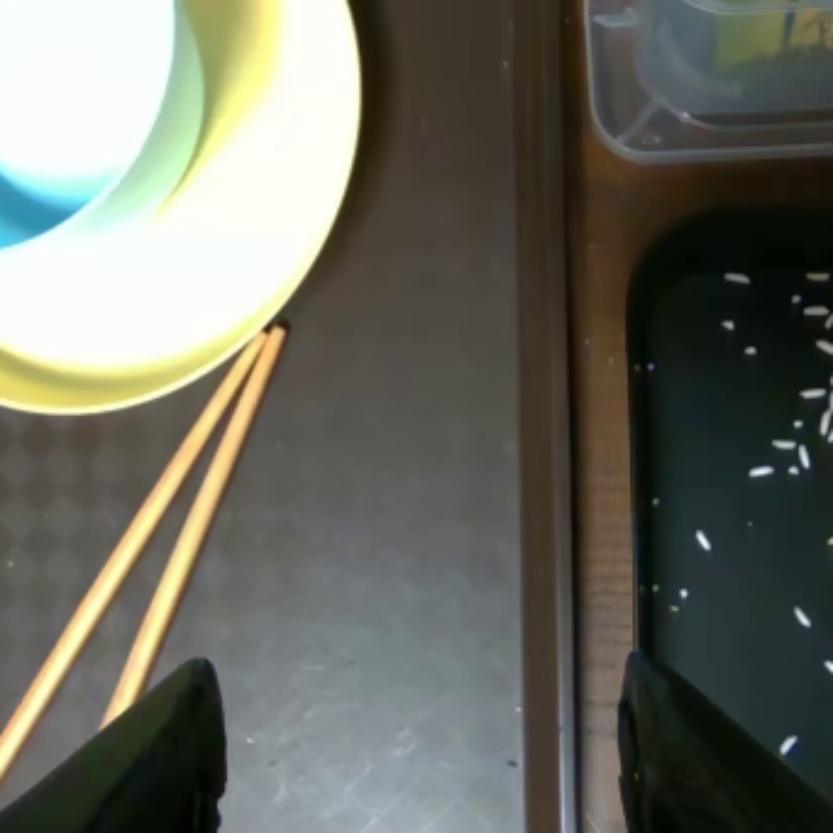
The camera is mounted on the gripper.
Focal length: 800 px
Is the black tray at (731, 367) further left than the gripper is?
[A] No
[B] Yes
[A]
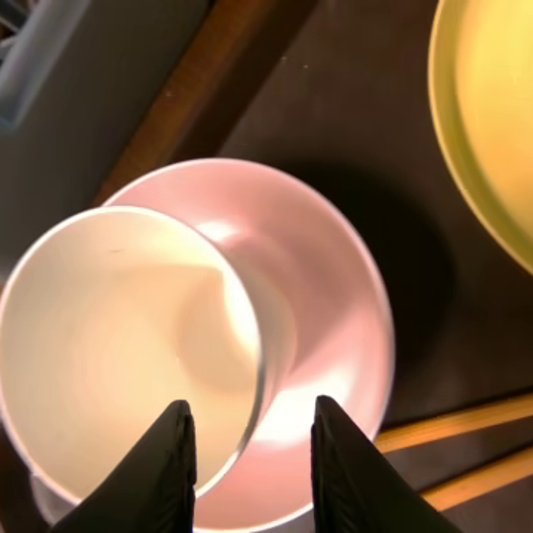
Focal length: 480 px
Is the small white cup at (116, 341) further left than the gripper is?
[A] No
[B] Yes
[B]
